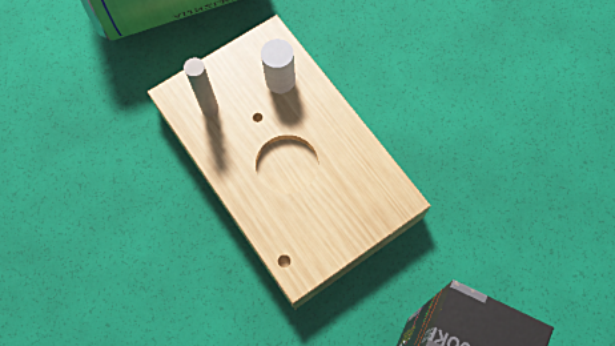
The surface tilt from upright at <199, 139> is 90 deg.
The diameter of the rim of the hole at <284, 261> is 0.7 cm.
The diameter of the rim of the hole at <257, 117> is 0.6 cm.
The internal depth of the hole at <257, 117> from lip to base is 0.7 cm.
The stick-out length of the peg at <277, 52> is 3.0 cm.
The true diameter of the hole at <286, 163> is 3.6 cm.
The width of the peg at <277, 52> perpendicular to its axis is 1.8 cm.
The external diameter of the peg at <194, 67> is 1.0 cm.
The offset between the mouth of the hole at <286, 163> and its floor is 0.6 cm.
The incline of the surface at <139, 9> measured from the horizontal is 81 deg.
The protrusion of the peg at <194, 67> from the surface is 4.8 cm.
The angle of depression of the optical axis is 70 deg.
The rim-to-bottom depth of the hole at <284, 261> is 0.6 cm.
